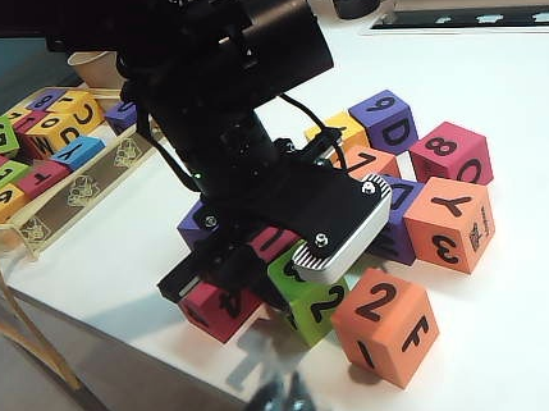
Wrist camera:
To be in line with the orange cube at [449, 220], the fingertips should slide 8.8 cm right.
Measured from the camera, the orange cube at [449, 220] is 44.5 cm away.
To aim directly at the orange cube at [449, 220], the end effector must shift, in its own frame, down.
